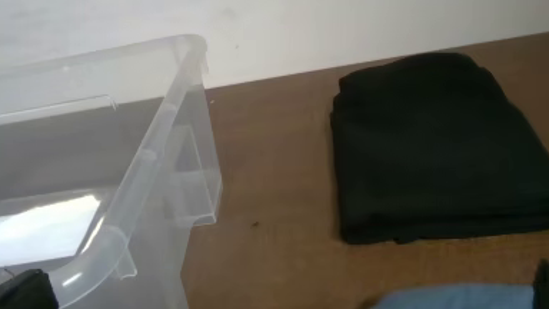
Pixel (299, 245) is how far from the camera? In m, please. about 0.356 m
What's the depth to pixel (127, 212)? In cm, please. about 20.5 cm
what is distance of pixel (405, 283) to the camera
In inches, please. about 12.1 in
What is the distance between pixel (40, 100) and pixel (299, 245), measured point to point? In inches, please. about 10.7 in
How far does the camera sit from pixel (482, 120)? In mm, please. about 395 mm
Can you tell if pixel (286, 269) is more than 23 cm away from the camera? yes
